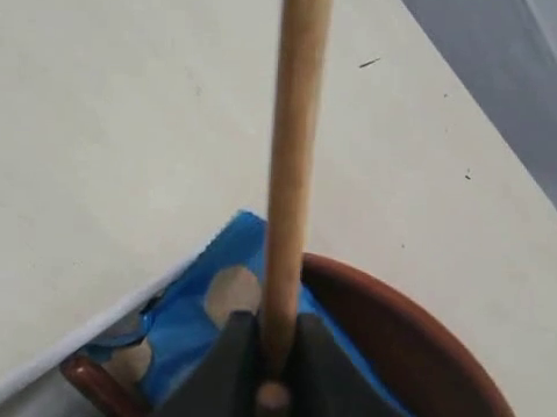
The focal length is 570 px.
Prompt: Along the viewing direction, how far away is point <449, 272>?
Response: 381 millimetres

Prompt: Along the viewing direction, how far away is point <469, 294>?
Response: 384 millimetres

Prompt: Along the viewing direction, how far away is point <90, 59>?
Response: 293 millimetres

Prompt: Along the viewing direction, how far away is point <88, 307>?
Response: 257 millimetres

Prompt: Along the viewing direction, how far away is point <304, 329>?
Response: 108 millimetres

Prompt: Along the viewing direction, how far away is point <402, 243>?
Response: 367 millimetres

